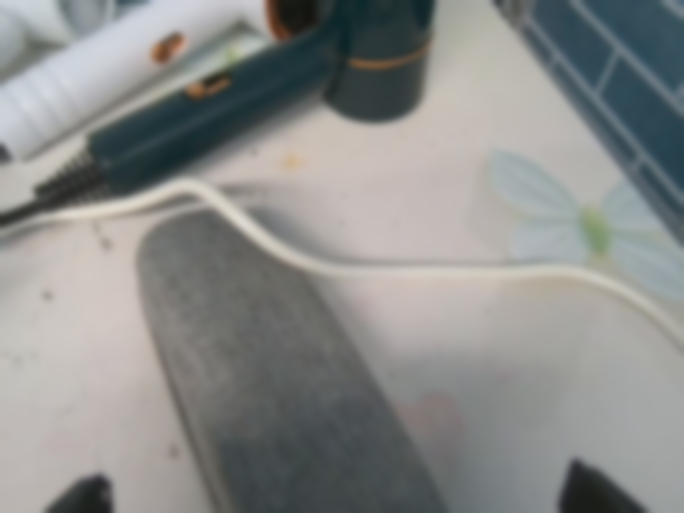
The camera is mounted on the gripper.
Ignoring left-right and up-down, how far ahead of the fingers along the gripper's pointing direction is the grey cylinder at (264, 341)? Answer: around 6.4 cm
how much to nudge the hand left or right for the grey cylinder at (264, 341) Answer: left: 2.0 cm
